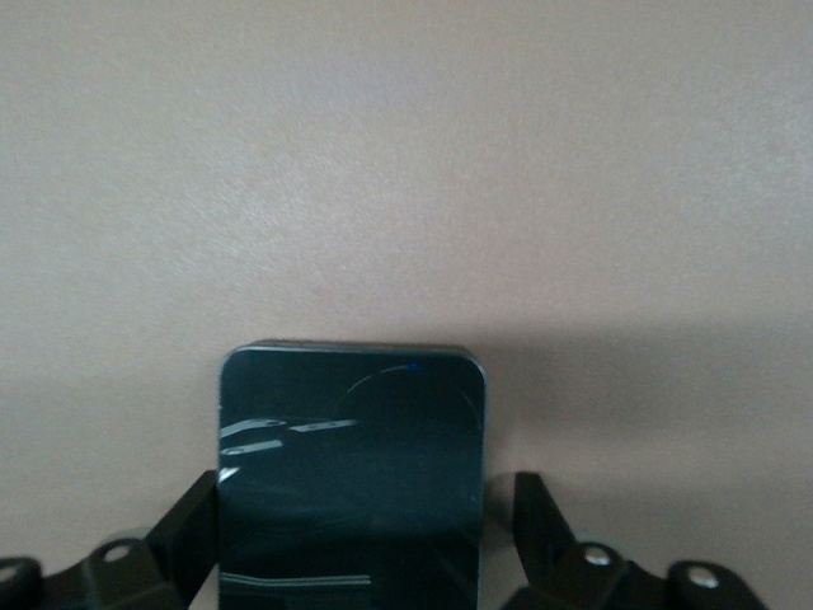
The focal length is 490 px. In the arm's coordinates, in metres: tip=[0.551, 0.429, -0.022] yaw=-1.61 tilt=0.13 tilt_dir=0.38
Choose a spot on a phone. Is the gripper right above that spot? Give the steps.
Phone: pixel (351, 470)
Going straight down, the gripper lands at: (377, 485)
Gap right in the image ≈ -0.003 m
Gap up in the image ≈ 0.017 m
Image right, in the arm's axes = (cos(yaw), sin(yaw)) = (cos(-1.61), sin(-1.61)) = (-0.039, -0.999)
Image up, in the arm's axes = (-sin(yaw), cos(yaw)) = (0.999, -0.039)
Move = gap right × image right + gap up × image up = -0.003 × (-0.039, -0.999) + 0.017 × (0.999, -0.039) = (0.017, 0.002) m
Goal = tip + move = (0.551, 0.429) + (0.017, 0.002) = (0.568, 0.431) m
Distance to move = √(0.017² + 0.002²) = 0.017 m
Lined up (within 0.02 m)? 0.017 < 0.02, so yes
